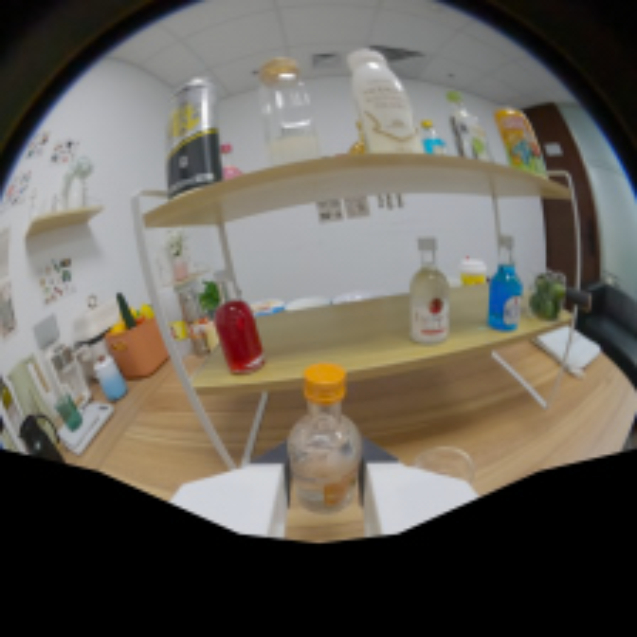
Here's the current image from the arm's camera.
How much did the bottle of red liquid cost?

I can't tell its price from the photo.

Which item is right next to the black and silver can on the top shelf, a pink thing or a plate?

The small pink thing.

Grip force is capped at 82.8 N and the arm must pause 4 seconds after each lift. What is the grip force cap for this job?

82.8 N

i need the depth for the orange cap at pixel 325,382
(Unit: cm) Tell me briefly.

Approximately 8.6cm.

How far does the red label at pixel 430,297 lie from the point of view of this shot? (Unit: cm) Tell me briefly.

Close to 20.1cm.

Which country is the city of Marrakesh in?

Marrakesh is in Morocco.

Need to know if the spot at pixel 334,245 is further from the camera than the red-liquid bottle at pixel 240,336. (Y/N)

Y

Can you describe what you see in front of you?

I see a clear bottle with an orange cap between my gripper's jaws, in front of a two-level shelf of assorted bottles on a wooden table in a white-walled room.

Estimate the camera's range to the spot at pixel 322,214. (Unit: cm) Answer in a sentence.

The depth is 185.7cm.

